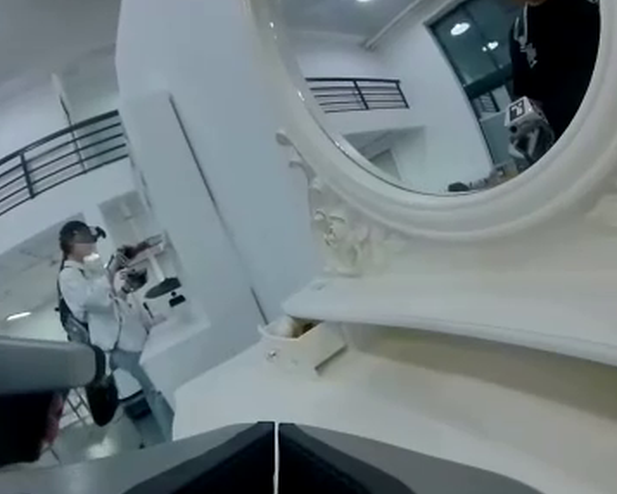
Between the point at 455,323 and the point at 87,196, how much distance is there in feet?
13.144

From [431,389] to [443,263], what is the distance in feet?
0.533

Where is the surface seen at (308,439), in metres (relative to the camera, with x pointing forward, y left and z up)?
(0.080, -0.001, -0.071)

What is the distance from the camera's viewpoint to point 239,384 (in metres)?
0.439

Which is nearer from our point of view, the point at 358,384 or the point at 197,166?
the point at 358,384

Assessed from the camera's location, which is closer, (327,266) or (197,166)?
(327,266)

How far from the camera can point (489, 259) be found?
27.7 centimetres

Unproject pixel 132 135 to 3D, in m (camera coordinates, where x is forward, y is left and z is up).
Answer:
(1.041, 0.795, 0.547)

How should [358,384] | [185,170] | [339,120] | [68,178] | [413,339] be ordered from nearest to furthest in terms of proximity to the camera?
[358,384] → [413,339] → [339,120] → [185,170] → [68,178]

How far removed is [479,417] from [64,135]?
4.743 meters

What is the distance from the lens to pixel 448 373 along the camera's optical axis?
0.277 m

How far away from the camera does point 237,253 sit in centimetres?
118.4

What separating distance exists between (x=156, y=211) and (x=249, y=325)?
67.7 cm

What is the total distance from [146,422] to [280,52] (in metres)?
2.676

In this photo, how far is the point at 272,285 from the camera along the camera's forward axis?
0.992m

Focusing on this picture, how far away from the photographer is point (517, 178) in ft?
0.777

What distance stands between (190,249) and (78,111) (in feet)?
13.434

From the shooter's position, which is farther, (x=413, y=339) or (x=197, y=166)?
(x=197, y=166)

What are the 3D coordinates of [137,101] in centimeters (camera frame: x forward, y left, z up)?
(106.5, 79.8, 74.0)

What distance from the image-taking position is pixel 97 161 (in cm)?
294.8

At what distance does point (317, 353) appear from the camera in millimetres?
380

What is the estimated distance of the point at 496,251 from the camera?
0.267 m

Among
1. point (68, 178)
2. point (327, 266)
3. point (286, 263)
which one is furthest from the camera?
point (68, 178)
